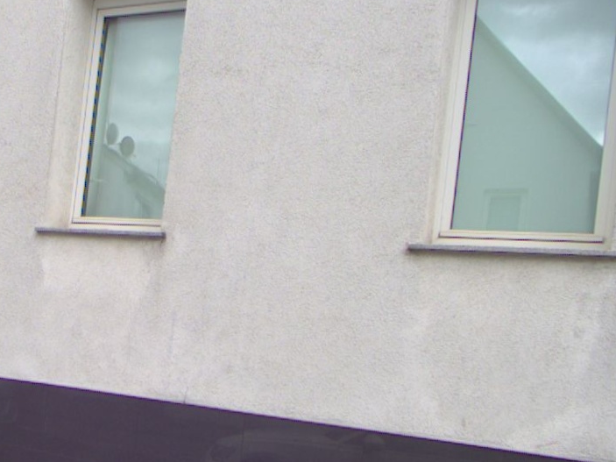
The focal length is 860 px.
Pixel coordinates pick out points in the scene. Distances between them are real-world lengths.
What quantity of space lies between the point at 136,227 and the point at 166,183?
11.8 inches

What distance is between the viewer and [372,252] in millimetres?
4334

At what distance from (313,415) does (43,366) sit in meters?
1.61

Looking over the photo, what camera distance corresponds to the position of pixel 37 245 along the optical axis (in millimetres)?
4887

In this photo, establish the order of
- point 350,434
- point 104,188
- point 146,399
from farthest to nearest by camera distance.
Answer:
point 104,188
point 146,399
point 350,434

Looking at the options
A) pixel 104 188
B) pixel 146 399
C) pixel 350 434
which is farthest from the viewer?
pixel 104 188

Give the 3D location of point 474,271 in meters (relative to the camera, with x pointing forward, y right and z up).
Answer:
(4.19, 0.72, -0.19)

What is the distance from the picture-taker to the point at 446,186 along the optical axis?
15.0ft

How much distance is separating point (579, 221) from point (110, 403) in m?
2.43

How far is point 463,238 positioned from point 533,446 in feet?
3.41

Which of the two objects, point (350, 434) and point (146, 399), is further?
point (146, 399)

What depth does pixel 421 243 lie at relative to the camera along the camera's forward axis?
426cm

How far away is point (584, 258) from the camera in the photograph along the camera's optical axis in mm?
4024

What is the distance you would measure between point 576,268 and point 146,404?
2.11 m

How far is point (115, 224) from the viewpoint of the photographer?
5.04 metres

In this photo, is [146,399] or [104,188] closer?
[146,399]

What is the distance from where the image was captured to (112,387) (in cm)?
458

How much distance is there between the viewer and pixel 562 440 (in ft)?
12.9

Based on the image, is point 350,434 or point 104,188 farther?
point 104,188

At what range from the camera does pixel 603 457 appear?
3884 mm

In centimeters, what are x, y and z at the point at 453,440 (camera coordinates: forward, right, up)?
(407, 64, -91)

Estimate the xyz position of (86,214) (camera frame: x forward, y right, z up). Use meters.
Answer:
(5.11, -1.32, 0.12)

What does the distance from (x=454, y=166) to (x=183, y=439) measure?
6.11 ft
